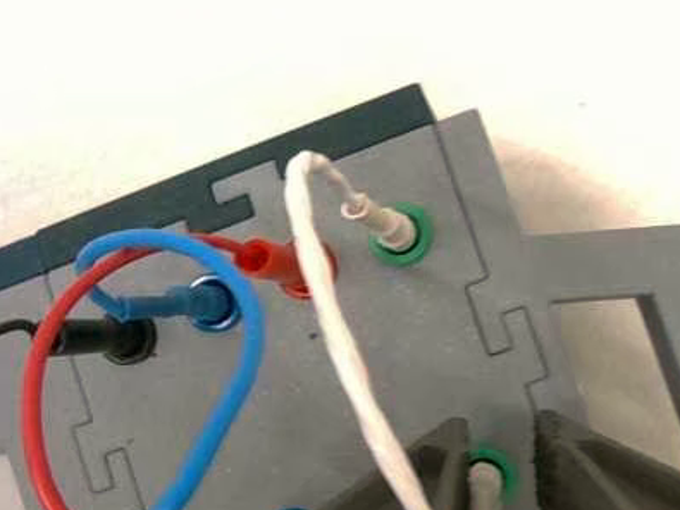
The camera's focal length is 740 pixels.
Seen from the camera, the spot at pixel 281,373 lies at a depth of 0.17 m.
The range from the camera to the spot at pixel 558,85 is 0.25 m.
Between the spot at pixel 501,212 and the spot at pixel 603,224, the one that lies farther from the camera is the spot at pixel 603,224.
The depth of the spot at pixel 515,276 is 0.16 m.
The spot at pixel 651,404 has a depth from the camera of 0.23 m.
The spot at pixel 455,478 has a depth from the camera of 0.10 m.
